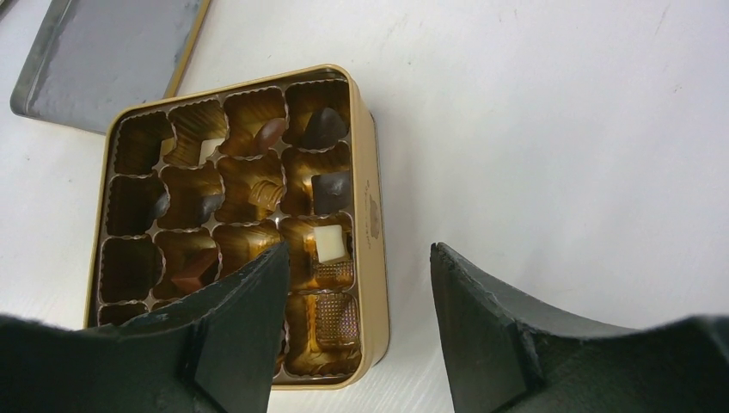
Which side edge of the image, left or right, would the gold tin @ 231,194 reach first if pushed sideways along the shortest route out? left
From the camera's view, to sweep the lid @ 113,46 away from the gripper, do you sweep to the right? no
